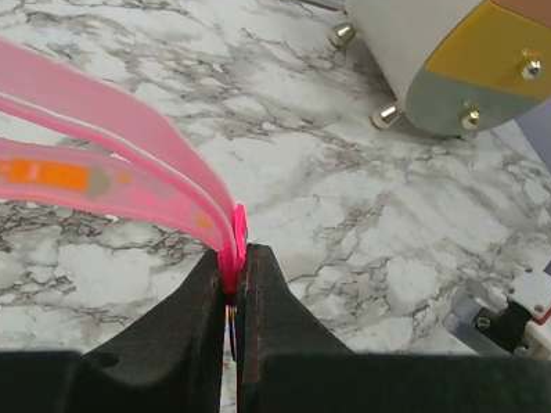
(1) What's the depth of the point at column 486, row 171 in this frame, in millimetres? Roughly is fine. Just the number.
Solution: 662
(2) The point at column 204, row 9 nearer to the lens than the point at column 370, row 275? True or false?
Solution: False
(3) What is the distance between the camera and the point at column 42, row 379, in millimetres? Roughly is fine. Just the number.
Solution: 33
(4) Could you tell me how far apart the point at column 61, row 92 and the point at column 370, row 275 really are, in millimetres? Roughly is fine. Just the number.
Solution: 380
